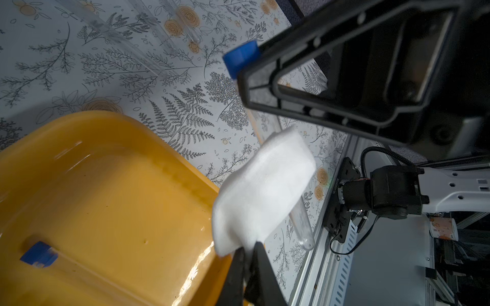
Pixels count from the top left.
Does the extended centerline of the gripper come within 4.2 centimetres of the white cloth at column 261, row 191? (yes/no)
Yes
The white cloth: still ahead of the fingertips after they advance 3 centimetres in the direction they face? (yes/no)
No
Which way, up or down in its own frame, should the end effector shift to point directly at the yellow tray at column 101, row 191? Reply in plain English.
You'd move down.
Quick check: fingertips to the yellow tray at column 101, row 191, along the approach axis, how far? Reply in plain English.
Roughly 8.8 centimetres.
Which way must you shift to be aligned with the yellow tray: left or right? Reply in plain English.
I'm going with left.
